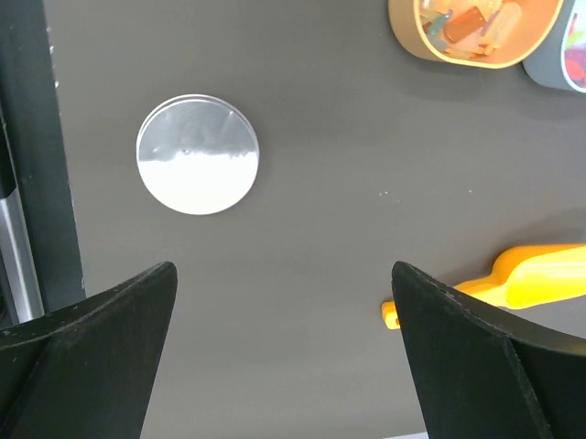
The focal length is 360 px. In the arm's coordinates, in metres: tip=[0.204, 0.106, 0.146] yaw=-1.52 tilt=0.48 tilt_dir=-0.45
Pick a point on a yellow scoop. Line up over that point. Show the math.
Yellow scoop: pixel (532, 274)
Going straight down, the gripper lands at: (243, 175)
Offset right in the picture ~ 0.253 m
Offset up in the picture ~ -0.101 m
Picture right, in the arm's axes = (cos(yaw), sin(yaw)) = (cos(-1.52), sin(-1.52)) = (0.051, -0.999)
Picture up, in the arm's axes = (-sin(yaw), cos(yaw)) = (0.999, 0.051)
Move = offset right * picture right + offset up * picture up = 0.253 * (0.051, -0.999) + (-0.101) * (0.999, 0.051) = (-0.088, -0.258) m
New position = tip + move = (0.204, 0.106) + (-0.088, -0.258) = (0.116, -0.152) m
Length of the move = sqrt((-0.088)**2 + (-0.258)**2) = 0.273 m
Lined up already (within 0.02 m)? 0.273 >= 0.02, so no
